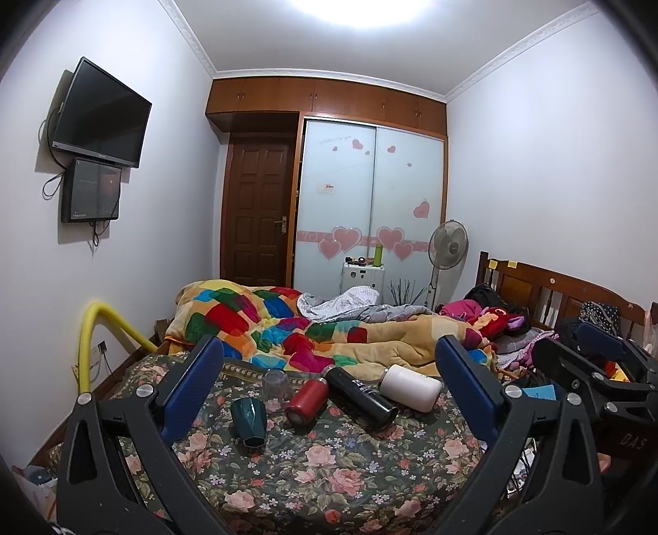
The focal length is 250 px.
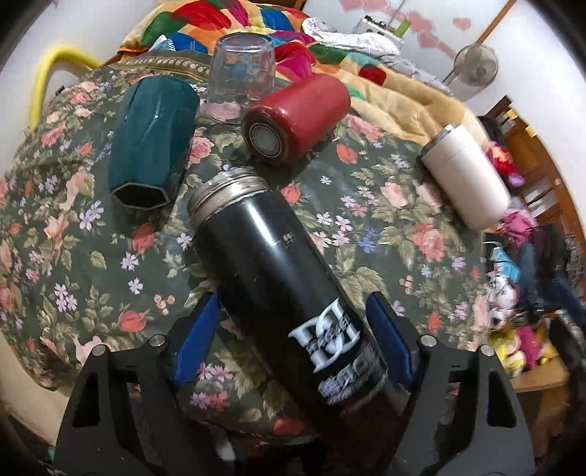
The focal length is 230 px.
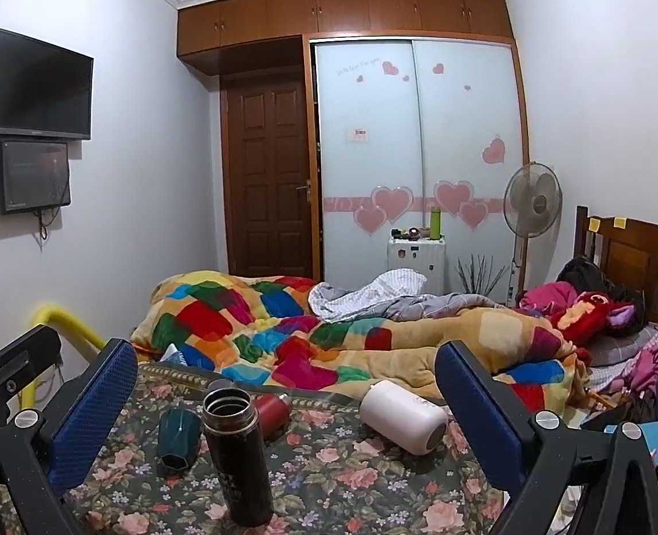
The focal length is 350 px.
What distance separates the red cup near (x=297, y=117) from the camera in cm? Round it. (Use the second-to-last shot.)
15 centimetres or so.
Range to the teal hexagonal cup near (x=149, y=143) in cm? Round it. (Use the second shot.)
Its depth is about 11 centimetres.
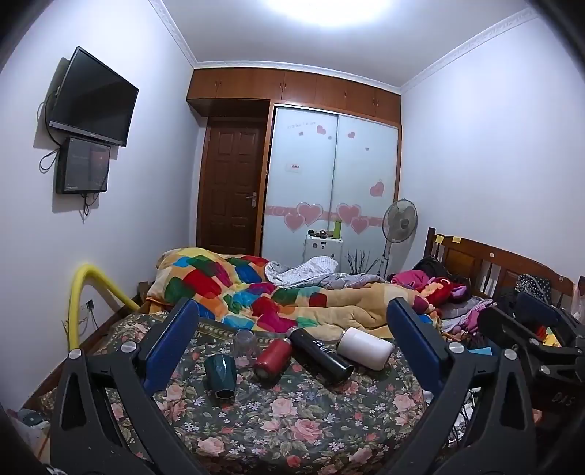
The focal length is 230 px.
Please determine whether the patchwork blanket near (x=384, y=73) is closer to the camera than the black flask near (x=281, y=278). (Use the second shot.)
no
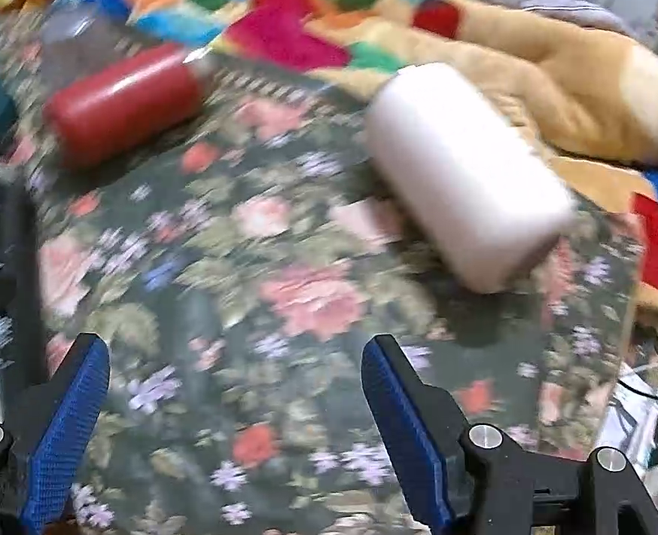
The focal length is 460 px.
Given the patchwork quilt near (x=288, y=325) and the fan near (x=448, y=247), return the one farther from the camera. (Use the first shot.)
Looks like the fan.
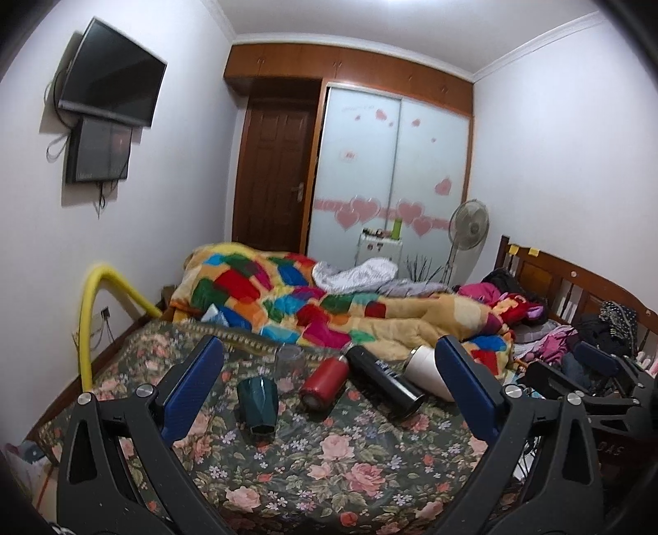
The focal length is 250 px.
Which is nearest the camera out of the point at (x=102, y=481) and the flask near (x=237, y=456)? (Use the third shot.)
The closer one is the flask near (x=237, y=456).
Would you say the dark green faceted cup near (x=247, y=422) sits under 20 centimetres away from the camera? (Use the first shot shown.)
no
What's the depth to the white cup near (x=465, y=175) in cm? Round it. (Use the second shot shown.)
Close to 21 centimetres.
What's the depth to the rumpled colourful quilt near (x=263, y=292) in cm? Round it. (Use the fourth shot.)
Looks like 103 centimetres.
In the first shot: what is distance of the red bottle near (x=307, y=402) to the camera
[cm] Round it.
Depth: 45 centimetres.
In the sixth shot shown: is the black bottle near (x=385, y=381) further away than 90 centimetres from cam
no
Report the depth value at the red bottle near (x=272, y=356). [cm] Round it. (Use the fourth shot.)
Estimated at 46 centimetres.
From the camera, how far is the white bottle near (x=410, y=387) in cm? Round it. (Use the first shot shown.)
Roughly 49 centimetres.
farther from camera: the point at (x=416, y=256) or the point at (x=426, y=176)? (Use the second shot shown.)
The more distant is the point at (x=426, y=176).
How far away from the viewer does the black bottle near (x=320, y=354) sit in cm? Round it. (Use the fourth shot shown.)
Around 47 centimetres.
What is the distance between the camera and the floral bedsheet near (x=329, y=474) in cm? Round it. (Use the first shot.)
33 centimetres.
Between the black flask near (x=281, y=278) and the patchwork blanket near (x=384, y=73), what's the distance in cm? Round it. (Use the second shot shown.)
My estimate is 72 centimetres.
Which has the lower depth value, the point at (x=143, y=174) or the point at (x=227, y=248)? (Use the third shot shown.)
The point at (x=143, y=174) is closest.
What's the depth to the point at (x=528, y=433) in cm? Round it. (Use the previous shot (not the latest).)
It's roughly 24 centimetres from the lens.
